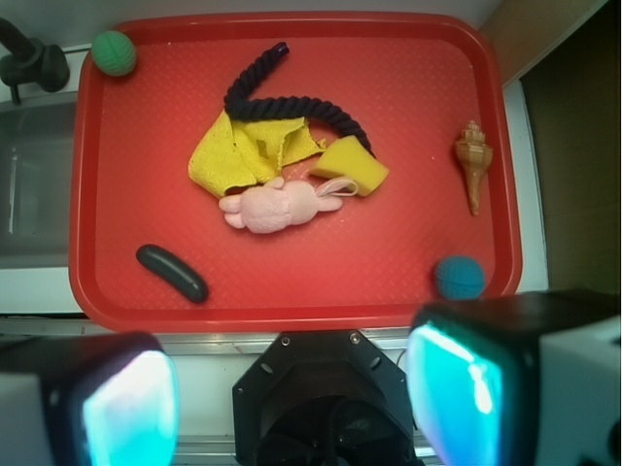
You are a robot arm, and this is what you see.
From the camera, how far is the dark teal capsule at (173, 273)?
~0.27m.
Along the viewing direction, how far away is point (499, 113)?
~0.29m.
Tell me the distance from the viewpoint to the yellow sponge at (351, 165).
~0.27m.
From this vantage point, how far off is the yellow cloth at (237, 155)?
~0.28m.
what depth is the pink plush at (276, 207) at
~0.25m.
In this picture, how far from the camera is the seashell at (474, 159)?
~0.28m.
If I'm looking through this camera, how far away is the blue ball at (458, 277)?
~0.26m.
